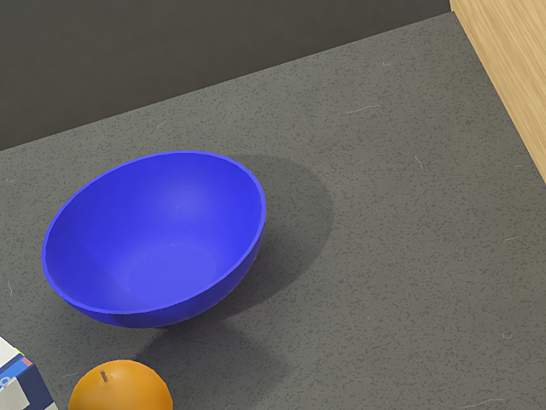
- How far is the bowl near (156, 238) from where the picture was taken?
A: 74.8 centimetres
B: 49.2 centimetres
C: 113.6 centimetres
D: 172.6 centimetres
- C
- What's the depth to the spot at (200, 278)?
A: 26.4 centimetres
B: 53.8 centimetres
C: 109.5 centimetres
D: 223.0 centimetres
- C
- Give me the depth of the spot at (149, 319).
A: 191.2 centimetres
B: 54.4 centimetres
C: 102.0 centimetres
- C
- camera to the spot at (90, 80) distance pls
A: 138.7 centimetres
B: 68.9 centimetres
- A
- What's the z-distance of the spot at (544, 354) from the camera?
A: 14.3 centimetres
B: 27.1 centimetres
C: 51.4 centimetres
D: 97.4 centimetres
- D
- Estimate how far from the lens the spot at (186, 330) is.
A: 24.1 centimetres
B: 106.5 centimetres
C: 50.6 centimetres
D: 224.2 centimetres
- B
- Let me know the depth of the spot at (432, 392).
A: 53.4 centimetres
B: 97.2 centimetres
- B
- In three-dimensional space, how far apart are the spot at (432, 392) and the bowl near (156, 238)?
A: 26.9 centimetres
B: 13.9 centimetres
C: 52.0 centimetres
D: 7.2 centimetres
- A
